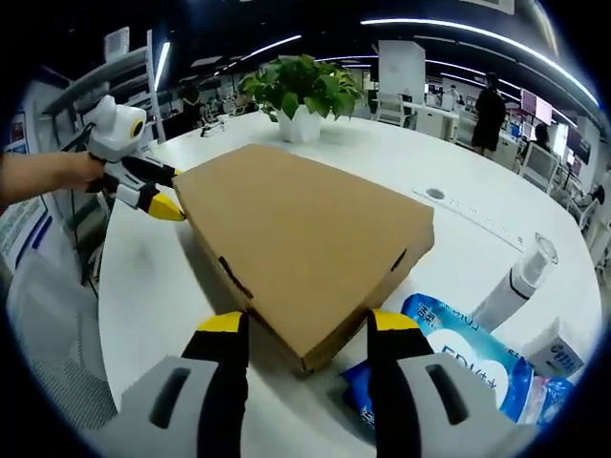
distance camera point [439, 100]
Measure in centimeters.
The camera is 348.6 centimeters from point [439, 100].
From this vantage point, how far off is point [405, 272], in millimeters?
Somewhere near 131 millimeters.
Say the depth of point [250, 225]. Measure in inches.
5.6 inches from the camera.
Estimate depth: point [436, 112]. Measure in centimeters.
Estimated at 201.8 centimeters.
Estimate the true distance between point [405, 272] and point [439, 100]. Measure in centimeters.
That's roughly 566.5 centimeters.
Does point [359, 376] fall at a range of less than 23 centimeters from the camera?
yes
